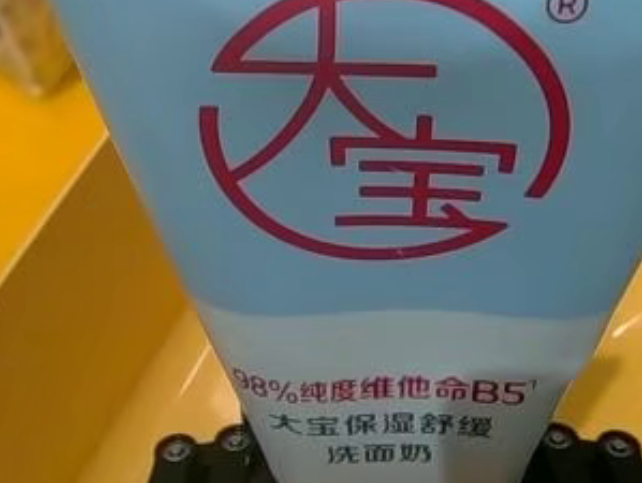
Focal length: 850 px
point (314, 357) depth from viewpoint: 11.4 centimetres.
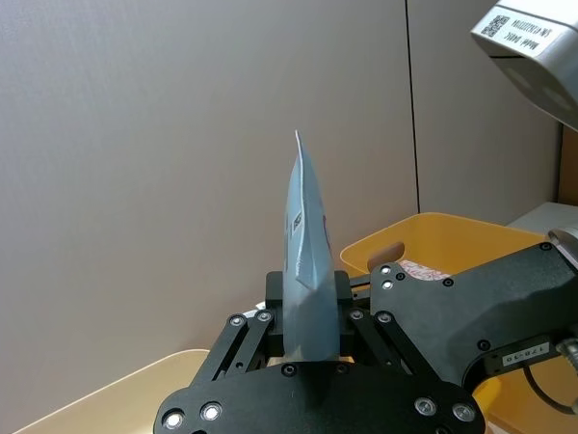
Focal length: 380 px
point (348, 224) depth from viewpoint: 53.4 centimetres.
